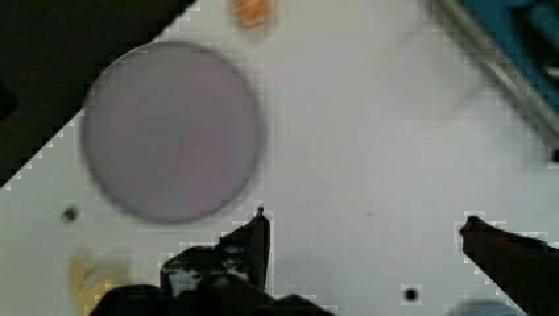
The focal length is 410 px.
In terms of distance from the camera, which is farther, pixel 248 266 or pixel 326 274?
pixel 326 274

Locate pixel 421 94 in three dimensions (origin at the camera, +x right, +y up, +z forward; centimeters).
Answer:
(18.8, 8.3, 56.6)

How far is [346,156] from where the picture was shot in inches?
22.35

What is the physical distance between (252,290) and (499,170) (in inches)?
22.03

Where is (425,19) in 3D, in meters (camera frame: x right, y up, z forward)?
(0.192, 0.186, 0.563)

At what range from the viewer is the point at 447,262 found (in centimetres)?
56.8

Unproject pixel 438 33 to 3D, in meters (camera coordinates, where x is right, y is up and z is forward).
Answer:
(0.211, 0.166, 0.564)

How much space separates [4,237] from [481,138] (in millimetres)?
675

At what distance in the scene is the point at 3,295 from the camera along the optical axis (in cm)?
56.3

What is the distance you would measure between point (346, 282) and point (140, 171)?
32.4 cm

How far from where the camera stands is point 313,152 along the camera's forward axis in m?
0.567

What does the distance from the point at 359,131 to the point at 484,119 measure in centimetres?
17.4

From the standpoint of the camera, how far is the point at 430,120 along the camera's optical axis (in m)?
0.566

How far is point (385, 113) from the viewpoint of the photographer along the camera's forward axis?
56.6cm

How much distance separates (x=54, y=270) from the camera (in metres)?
0.565

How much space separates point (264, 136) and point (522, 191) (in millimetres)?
368

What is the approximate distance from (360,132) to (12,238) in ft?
1.654

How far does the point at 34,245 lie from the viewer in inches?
22.22

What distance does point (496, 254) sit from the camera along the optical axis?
14.7cm

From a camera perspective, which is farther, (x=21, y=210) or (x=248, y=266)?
(x=21, y=210)

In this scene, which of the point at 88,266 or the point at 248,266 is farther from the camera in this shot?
the point at 88,266
